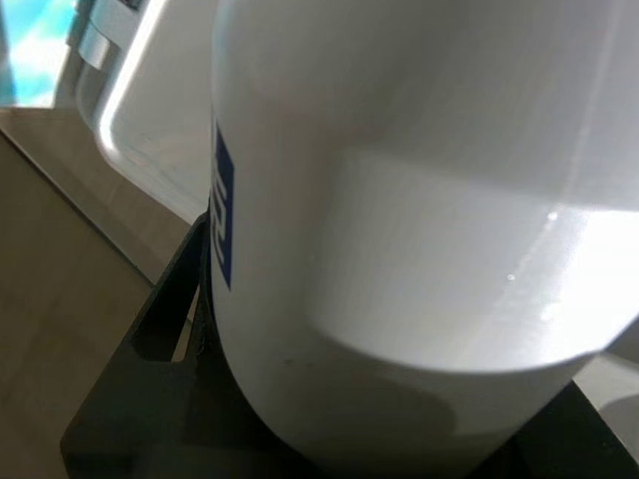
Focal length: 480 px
Prompt: Point x=1, y=202 is less than 110 centimeters from camera, true? Write 1 for yes and 0 for no.
Response: 1

Prompt: What's the distance from my viewpoint to point x=23, y=140 (cm)? No need to be exact.
Response: 74

Prompt: what depth is point x=91, y=185 at
Give it in cm. No need to be exact.
Response: 72

Prompt: Which one is closer to the lens, point x=65, y=303 or point x=195, y=85, in this image?
Response: point x=195, y=85

Prompt: Tell me the distance from the viewpoint to point x=12, y=415. Give it in cm. No need to be exact.
Response: 94

Prompt: Any idea how far point x=1, y=202 is from point x=91, y=185 (cm)? No need to be exact.
Response: 22

Prompt: Depth of point x=186, y=106 from the viewer (cm)? No need to be exact.
Response: 26

